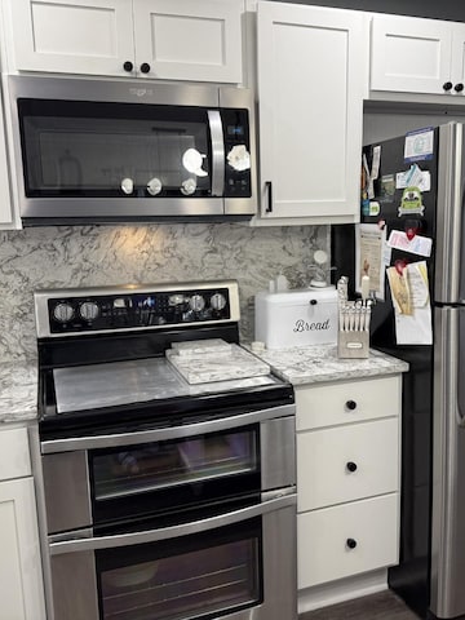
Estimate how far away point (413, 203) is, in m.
2.066
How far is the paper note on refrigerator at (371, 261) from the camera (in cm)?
233.0
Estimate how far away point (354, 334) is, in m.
2.229
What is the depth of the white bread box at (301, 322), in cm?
240.0
